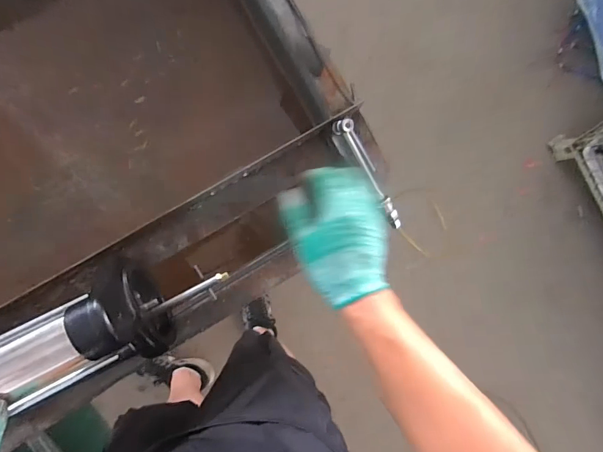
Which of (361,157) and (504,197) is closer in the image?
(361,157)

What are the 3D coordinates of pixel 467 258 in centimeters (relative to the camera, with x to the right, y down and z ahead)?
(79.3, 15.7, 175.5)

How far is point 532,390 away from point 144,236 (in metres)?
2.038

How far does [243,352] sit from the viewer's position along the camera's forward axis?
0.698 metres

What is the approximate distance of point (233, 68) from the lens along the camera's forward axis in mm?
789

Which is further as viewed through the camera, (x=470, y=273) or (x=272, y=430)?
(x=470, y=273)

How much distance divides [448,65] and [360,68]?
1.044 ft

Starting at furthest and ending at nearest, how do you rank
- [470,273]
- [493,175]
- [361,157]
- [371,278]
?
[470,273], [493,175], [361,157], [371,278]

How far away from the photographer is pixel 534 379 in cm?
178.5

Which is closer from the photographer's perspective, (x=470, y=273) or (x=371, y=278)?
(x=371, y=278)

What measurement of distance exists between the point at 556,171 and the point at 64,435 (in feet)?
6.533

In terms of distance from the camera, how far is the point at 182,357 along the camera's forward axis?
120.9 cm

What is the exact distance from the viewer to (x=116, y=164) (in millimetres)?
694

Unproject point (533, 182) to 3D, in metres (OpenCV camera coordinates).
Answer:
(0.944, -0.177, 1.498)

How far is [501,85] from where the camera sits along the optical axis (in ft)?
4.746

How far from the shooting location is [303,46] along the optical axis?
51.1cm

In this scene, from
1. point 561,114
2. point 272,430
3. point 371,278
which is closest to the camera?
point 371,278

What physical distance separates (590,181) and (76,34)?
1567 millimetres

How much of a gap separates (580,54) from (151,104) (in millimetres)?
1510

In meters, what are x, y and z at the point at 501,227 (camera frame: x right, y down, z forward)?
(0.898, 0.008, 1.647)

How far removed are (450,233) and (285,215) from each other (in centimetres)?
147.4

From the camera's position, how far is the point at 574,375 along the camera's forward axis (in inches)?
66.18

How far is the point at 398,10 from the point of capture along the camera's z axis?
126.8 centimetres
